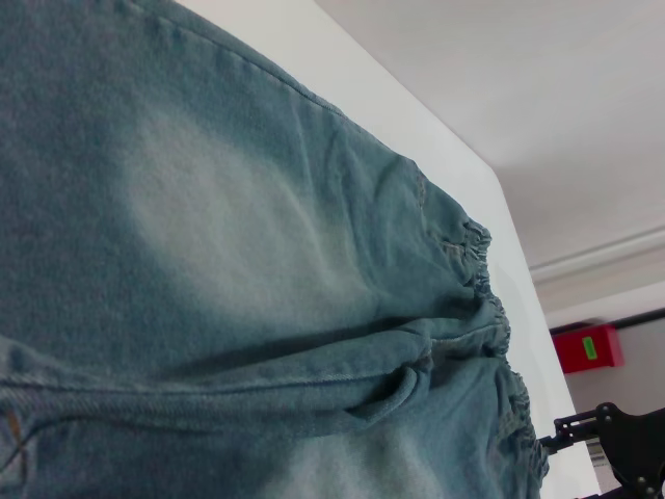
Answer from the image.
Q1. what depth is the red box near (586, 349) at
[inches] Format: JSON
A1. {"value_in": 94.5}

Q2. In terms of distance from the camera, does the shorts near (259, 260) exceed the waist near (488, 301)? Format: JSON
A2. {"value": false}

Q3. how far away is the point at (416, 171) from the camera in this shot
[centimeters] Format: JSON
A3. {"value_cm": 50.4}

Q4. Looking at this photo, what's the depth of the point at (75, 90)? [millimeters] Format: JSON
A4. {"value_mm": 228}

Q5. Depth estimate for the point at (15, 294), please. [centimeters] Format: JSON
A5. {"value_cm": 18.0}

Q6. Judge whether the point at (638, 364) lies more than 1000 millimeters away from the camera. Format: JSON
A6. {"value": true}

